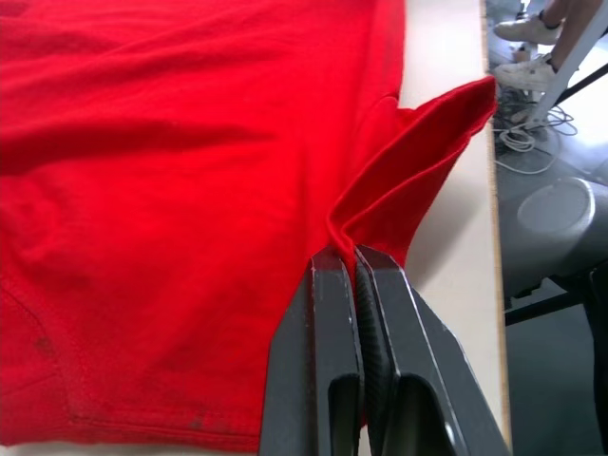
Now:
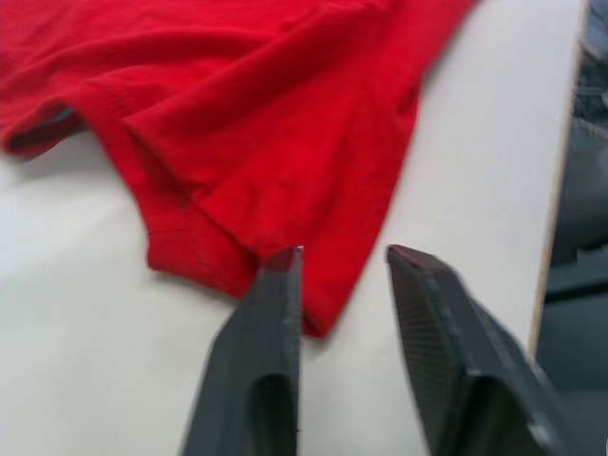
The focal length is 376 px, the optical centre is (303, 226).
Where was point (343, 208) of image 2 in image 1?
hidden
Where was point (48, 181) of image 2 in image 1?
out of view
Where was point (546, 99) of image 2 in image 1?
[475, 174]
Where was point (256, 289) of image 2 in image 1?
on the gripper
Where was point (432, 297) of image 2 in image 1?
on the gripper
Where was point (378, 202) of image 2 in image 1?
hidden
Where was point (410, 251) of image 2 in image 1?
on the gripper
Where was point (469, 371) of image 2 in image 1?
on the gripper
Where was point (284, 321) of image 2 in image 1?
on the gripper
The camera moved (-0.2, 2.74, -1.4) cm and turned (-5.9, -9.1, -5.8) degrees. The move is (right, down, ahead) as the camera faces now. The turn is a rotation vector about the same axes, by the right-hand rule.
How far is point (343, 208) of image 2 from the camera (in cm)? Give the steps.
Match in image 1: hidden, so can't triangulate
Depth by eye ≈ 13.7 cm
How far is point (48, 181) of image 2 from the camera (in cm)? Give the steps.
Match in image 1: out of view, so can't triangulate
Depth by eye ≈ 15.5 cm
